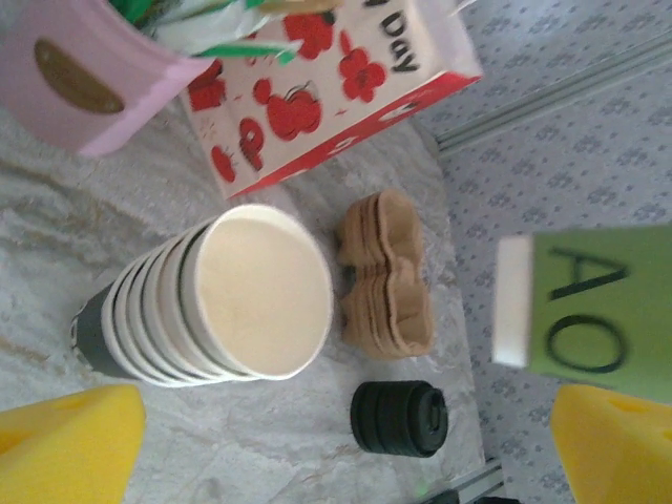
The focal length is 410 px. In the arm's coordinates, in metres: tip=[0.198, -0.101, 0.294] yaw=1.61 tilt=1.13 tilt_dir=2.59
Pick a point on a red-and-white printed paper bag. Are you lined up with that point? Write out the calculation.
Red-and-white printed paper bag: at (376, 60)
Spot straight below the gripper: (10, 420)
Offset right in the picture ≈ 0.112 m
Offset up in the picture ≈ 0.250 m
Picture right, in the arm's axes = (cos(yaw), sin(yaw)) = (cos(1.61), sin(1.61)) = (-0.039, 0.999)
Picture up, in the arm's axes = (-sin(yaw), cos(yaw)) = (-0.999, -0.039)
Move = offset right × picture right + offset up × picture up = 0.112 × (-0.039, 0.999) + 0.250 × (-0.999, -0.039) = (-0.254, 0.102) m
New position = tip + move = (0.198, -0.101) + (-0.254, 0.102) = (-0.056, 0.001) m
Length of the move = √((-0.254)² + 0.102²) = 0.274 m
Lined up (within 0.02 m)? 0.274 ≥ 0.02, so no
